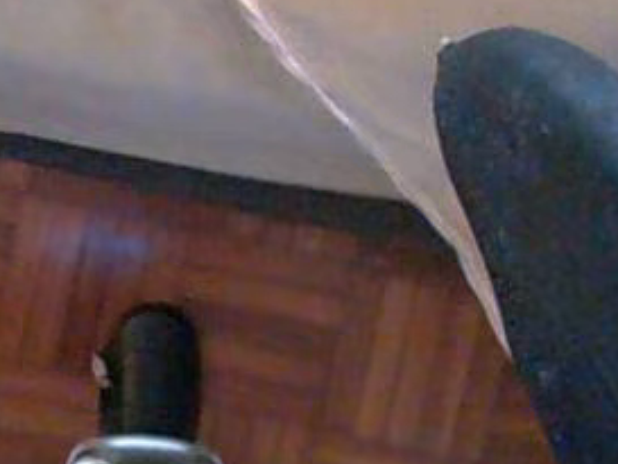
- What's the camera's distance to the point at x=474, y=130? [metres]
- 0.098 metres
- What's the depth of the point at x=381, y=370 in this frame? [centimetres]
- 72.3 centimetres
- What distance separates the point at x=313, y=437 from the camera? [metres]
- 0.720 metres
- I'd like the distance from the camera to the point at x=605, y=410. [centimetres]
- 7.8 centimetres
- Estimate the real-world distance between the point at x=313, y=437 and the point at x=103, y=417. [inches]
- 6.4 inches
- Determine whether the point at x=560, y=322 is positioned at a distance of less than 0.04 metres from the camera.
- nope
